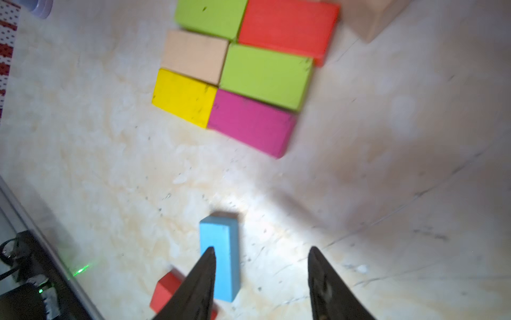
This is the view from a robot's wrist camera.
(1) Which is closer, the blue block at pixel <222, 235> or the loose red block at pixel <166, 287>, to the gripper fingertips?
Solution: The blue block is nearer.
